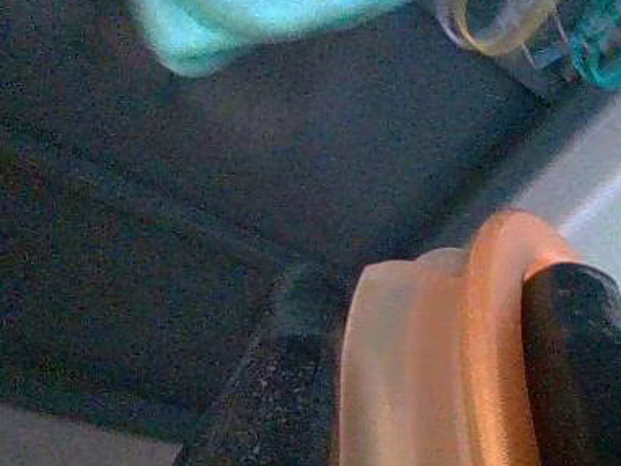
Is the separation between the spot at 294,346 and the camera under 200 millimetres?
yep
Would you say the spot at 480,359 or the spot at 242,7 is farther from the camera?
the spot at 242,7
Which object, the spot at 290,447 or the spot at 613,220, has more distance to the camera?
the spot at 613,220
Between the spot at 546,103 and the spot at 189,13, what's closest to the camera?
the spot at 189,13
What's the distance between the spot at 290,447 and the spot at 294,346? Roughly is fine. Spell it out.
sixteen millimetres
Estimate how far the spot at 189,13 lies from the spot at 242,7 in the physical scene. Roughly is fine. Spell it out.
thirty-five millimetres
